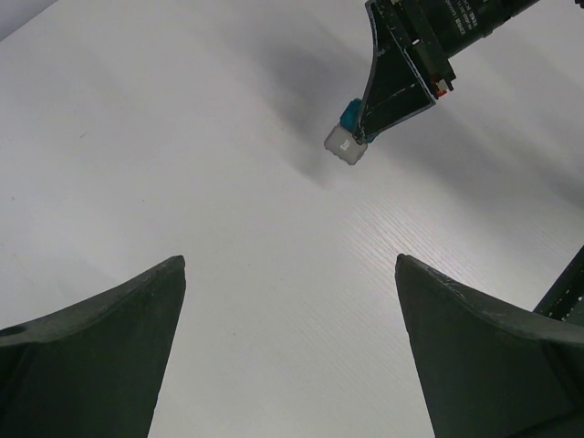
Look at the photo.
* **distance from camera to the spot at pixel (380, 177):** 42.9 cm
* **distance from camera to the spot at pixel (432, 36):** 27.9 cm
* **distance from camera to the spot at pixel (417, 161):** 43.5 cm
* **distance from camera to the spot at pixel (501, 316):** 8.3 cm
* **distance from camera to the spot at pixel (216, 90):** 44.7 cm
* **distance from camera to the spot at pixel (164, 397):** 37.0 cm
